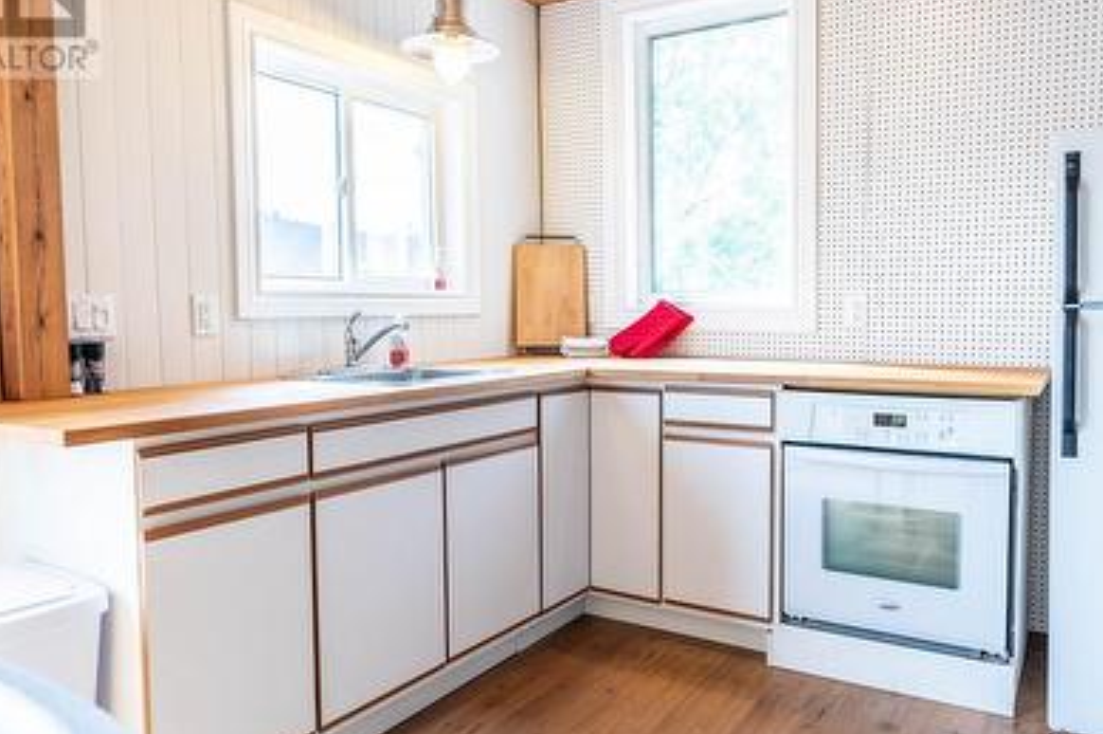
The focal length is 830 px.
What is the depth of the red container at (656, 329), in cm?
328.5
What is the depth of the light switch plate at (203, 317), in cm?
234.0
